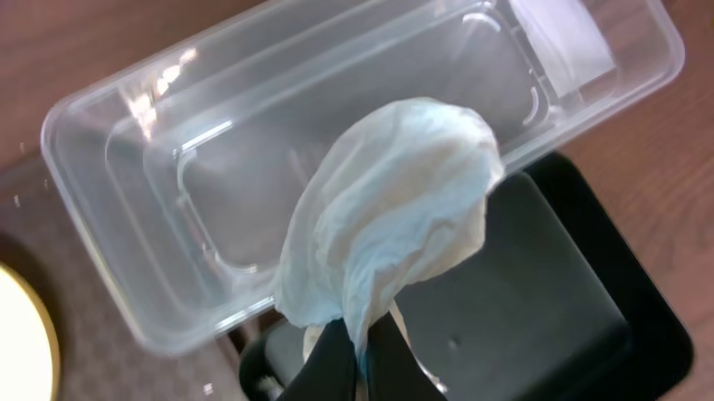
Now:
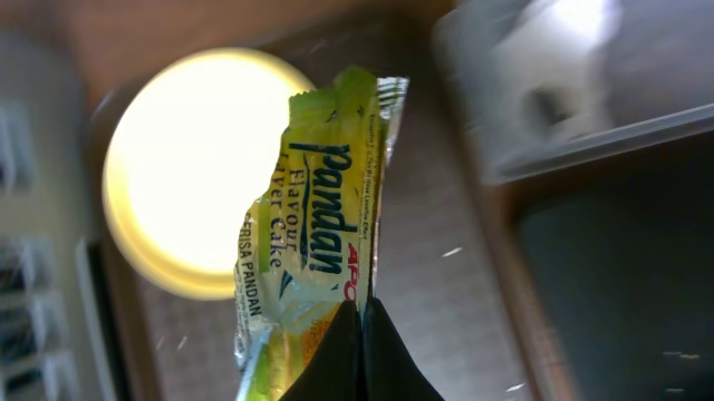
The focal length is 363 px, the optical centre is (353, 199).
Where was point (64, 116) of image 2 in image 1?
out of view
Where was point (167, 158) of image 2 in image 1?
out of view
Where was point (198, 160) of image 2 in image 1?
out of view
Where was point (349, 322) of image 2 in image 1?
on the gripper
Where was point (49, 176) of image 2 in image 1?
out of view
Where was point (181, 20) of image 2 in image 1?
out of view
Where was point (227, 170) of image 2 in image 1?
out of view
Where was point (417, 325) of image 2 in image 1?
out of view
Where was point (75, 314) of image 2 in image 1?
out of view
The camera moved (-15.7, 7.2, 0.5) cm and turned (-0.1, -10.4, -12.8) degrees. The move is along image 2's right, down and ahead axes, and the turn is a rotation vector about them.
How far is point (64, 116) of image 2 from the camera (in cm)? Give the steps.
Same point in image 1: out of view, so can't triangulate
Estimated depth: about 29.6 cm
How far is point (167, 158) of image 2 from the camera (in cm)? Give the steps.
Same point in image 1: out of view, so can't triangulate
Estimated depth: about 30.2 cm
